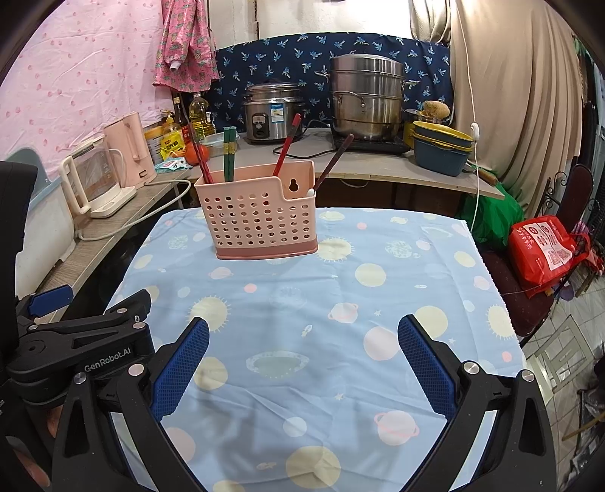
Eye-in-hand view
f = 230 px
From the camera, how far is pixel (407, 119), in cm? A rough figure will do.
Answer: 81 cm
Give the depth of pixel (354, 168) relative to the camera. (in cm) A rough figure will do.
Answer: 64 cm
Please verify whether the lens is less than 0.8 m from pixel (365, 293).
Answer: Yes
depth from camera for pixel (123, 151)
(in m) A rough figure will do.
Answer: 0.49 m
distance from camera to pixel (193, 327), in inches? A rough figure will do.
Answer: 3 in
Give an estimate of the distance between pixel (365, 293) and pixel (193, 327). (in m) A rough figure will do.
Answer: 0.28 m
